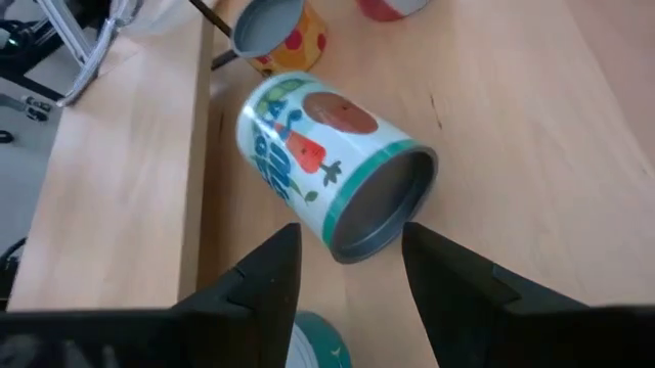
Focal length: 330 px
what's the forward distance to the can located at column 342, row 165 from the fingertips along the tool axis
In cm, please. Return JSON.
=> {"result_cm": 2.7}
